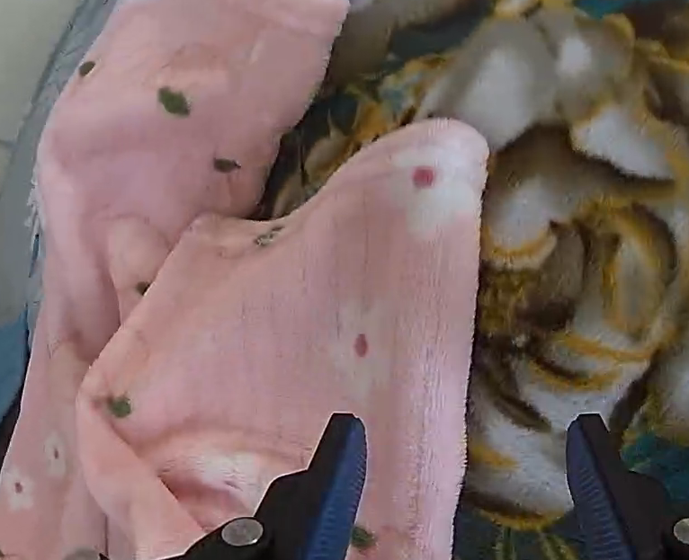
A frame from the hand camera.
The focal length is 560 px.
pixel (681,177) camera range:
13 centimetres
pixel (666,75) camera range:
14 centimetres
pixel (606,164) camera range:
15 centimetres
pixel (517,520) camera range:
15 centimetres
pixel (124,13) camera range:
28 centimetres
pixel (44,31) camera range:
124 centimetres
